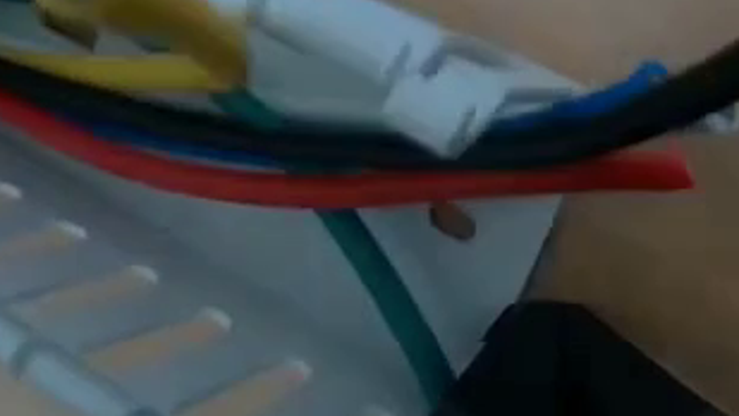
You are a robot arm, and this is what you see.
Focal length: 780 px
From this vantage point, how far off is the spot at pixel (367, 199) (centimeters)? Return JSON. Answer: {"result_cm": 10.5}
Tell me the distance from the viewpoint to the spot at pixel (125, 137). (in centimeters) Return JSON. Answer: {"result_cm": 12.2}
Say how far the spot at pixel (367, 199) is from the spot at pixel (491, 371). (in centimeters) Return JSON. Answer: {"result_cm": 3.4}
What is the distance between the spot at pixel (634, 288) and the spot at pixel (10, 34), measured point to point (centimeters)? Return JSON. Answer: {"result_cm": 11.1}
